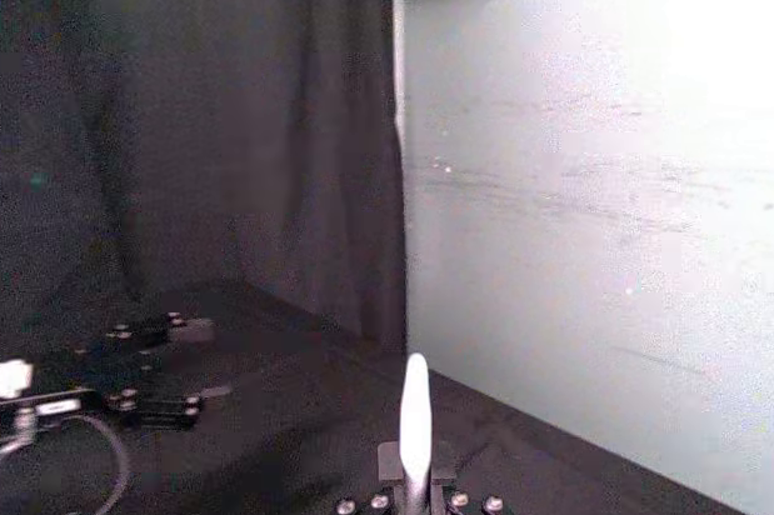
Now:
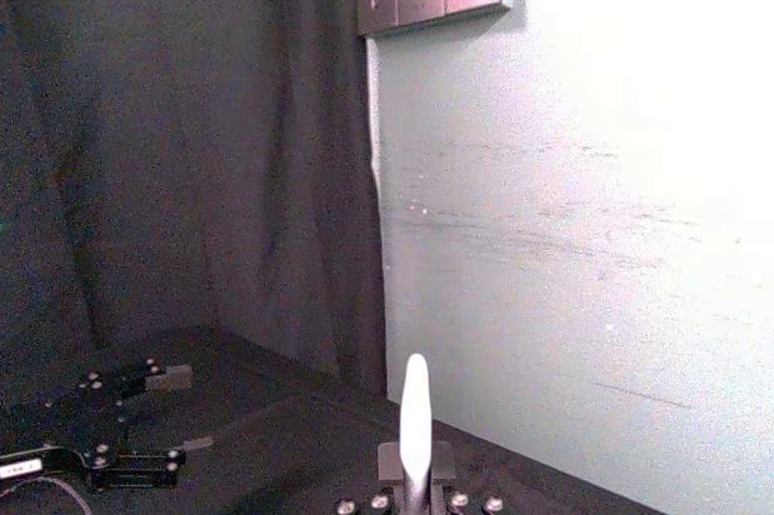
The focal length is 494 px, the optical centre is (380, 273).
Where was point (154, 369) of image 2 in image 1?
[177, 321]
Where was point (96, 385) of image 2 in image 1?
[124, 335]
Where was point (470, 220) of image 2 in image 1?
[493, 180]
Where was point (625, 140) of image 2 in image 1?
[657, 98]
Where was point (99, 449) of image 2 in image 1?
[125, 393]
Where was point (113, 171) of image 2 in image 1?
[140, 127]
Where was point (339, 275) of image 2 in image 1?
[361, 232]
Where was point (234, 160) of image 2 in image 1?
[258, 116]
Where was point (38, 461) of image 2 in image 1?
[73, 402]
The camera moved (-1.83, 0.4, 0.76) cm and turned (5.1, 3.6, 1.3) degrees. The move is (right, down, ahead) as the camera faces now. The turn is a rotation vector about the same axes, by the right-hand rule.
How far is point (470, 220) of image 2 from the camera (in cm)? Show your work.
Match in image 1: (493, 180)
Lens distortion: small
Corrected for the turn = (493, 180) rotated by (-5.1, -3.6, -1.3) degrees = (458, 224)
Shift in x = 458 - 470 = -12 px
Pixels from centre = 458 - 380 = 78 px
Depth = (focal length * move right - pixels from centre * move ahead) / shift = (494 * (-1.83) - 78 * 0.76) / (-12) = (-904.02 - 59.28) / (-12) = -963.3 / (-12) = 80.3 cm
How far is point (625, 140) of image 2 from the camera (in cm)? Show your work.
Match in image 1: (657, 98)
Lens distortion: small
Corrected for the turn = (657, 98) rotated by (-5.1, -3.6, -1.3) degrees = (608, 145)
Shift in x = 608 - 625 = -17 px
Pixels from centre = 608 - 380 = 228 px
Depth = (focal length * move right - pixels from centre * move ahead) / shift = (494 * (-1.83) - 228 * 0.76) / (-17) = (-904.02 - 173.28) / (-17) = -1077.3 / (-17) = 63.4 cm
